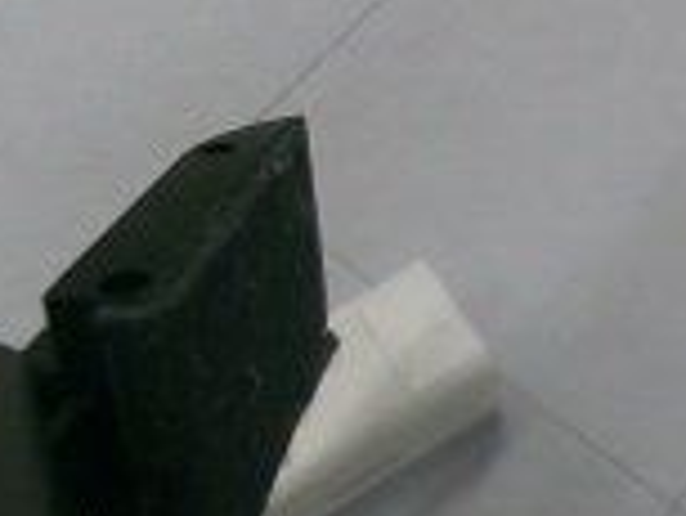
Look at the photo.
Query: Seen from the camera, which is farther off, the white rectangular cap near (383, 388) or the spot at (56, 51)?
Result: spot at (56, 51)
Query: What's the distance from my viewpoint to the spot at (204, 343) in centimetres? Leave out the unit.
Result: 8.8
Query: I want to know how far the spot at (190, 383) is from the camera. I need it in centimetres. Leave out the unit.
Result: 8.6
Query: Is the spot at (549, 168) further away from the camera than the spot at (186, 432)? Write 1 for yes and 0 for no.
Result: 1
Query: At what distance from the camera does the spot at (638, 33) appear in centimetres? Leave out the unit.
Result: 16.5
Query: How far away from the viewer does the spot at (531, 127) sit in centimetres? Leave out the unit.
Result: 16.1
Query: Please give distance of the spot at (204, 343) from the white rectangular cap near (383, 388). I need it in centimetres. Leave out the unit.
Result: 4.3
